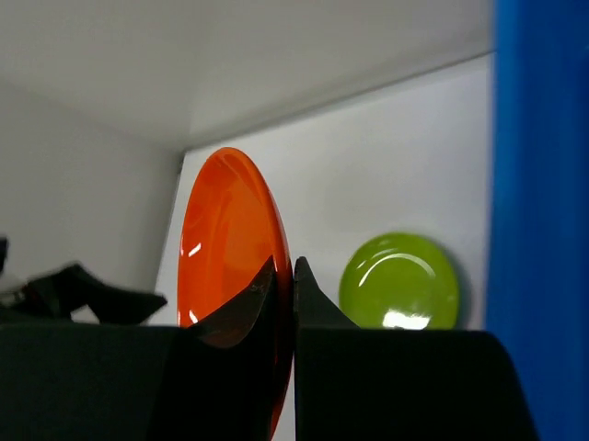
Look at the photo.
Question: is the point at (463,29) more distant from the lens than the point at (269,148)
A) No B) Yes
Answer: A)

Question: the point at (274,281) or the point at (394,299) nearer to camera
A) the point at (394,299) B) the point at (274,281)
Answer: B)

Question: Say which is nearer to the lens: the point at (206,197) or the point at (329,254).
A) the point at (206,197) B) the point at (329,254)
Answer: A)

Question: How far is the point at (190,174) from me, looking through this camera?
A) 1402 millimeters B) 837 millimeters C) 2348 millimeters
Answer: B)

